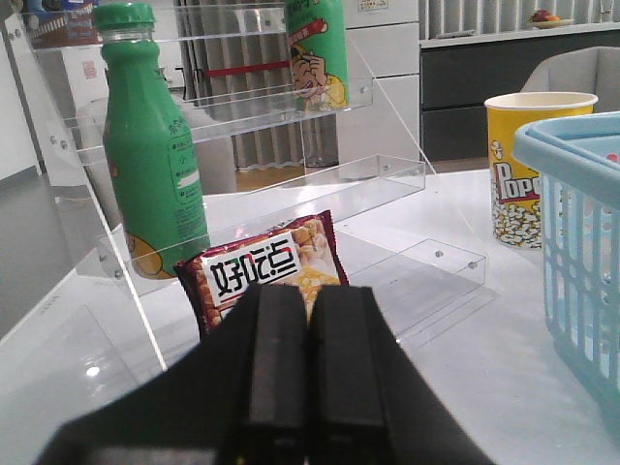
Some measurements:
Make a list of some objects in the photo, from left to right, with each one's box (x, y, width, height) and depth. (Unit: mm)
- green bottle: [94, 3, 114, 276], 349 mm
- brown snack bag: [174, 210, 174, 126], 394 mm
- green bottle: [285, 0, 64, 110], 505 mm
- clear acrylic shelf: [337, 231, 149, 116], 528 mm
- yellow paper cup: [484, 92, 114, 156], 570 mm
- blue plastic basket: [513, 112, 107, 300], 281 mm
- beige chair: [521, 46, 99, 66], 1619 mm

